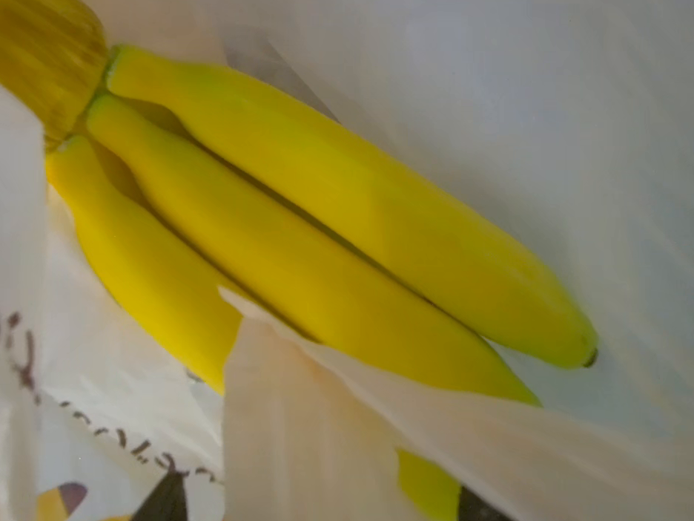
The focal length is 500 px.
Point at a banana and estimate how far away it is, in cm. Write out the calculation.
Location: (428, 240)
Opposite edges: (133, 47), (595, 350)
Apparent span = sqrt((595 - 133)**2 + (350 - 47)**2) = 552 px
Real span ~ 19.3 cm
Depth = focal length * real span / apparent span = 500 * 19.3 / 552 = 17.5 cm
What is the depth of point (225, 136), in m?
0.174
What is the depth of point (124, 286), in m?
0.175
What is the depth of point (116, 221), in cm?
17.8
